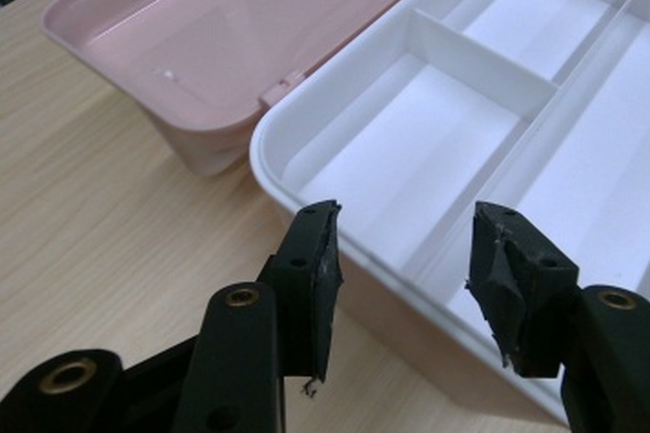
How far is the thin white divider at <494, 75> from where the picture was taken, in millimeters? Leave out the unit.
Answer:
180
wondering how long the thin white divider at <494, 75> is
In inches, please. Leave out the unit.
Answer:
2.8
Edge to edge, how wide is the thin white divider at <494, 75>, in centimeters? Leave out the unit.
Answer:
1.9
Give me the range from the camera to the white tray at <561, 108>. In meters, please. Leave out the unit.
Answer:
0.189
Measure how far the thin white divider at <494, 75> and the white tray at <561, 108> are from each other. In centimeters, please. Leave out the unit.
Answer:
3.9
